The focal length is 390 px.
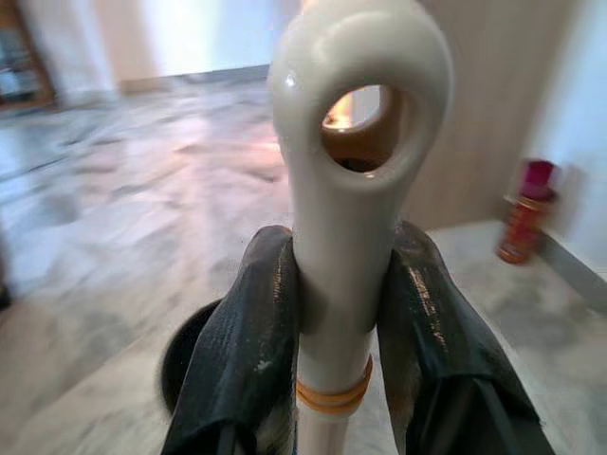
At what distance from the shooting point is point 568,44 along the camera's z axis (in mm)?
960

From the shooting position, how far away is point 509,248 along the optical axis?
1133 mm

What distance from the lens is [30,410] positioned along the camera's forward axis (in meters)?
0.882

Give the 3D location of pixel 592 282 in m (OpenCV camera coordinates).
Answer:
(0.750, 0.141, 1.008)

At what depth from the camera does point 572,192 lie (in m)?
1.034

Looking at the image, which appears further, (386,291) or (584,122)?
(584,122)

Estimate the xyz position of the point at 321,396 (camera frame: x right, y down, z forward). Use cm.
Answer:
(0.4, 4.5, 10.4)

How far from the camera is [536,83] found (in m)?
1.012

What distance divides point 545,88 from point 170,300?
118.3 centimetres

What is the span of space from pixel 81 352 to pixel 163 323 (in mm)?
206

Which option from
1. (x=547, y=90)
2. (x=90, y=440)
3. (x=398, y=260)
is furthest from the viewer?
(x=547, y=90)

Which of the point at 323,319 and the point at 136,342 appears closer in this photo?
the point at 323,319

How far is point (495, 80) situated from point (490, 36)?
114mm

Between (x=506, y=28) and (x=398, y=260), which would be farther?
(x=506, y=28)

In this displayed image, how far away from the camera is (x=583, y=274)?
1030 millimetres

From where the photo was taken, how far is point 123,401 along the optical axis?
0.885m

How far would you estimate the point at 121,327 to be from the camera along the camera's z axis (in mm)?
1026

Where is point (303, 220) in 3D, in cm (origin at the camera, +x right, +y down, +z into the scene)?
(-0.1, -0.1, 7.1)

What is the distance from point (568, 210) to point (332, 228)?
1219mm

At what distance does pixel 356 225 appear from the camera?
6.7 cm

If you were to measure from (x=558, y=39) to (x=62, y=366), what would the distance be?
1.464 metres

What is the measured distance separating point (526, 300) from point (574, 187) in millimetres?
329

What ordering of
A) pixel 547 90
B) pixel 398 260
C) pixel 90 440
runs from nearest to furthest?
pixel 398 260, pixel 90 440, pixel 547 90
